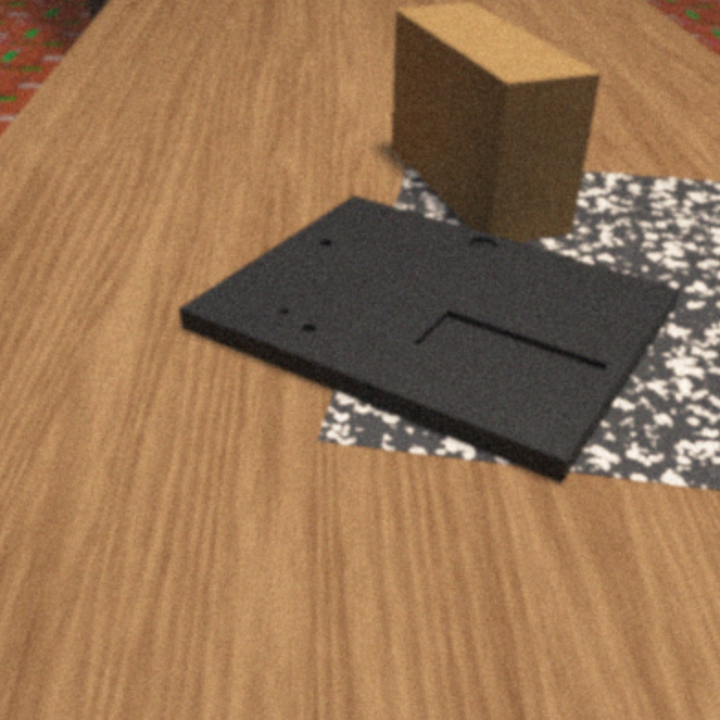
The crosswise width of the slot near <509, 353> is 3.5 cm.
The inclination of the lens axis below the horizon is 36 deg.
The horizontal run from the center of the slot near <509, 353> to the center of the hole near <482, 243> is 10.8 cm.
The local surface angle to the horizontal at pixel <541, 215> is 90 deg.
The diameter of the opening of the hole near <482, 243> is 1.6 cm.
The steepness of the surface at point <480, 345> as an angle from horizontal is 0 deg.
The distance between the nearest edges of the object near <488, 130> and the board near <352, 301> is 0.5 cm.
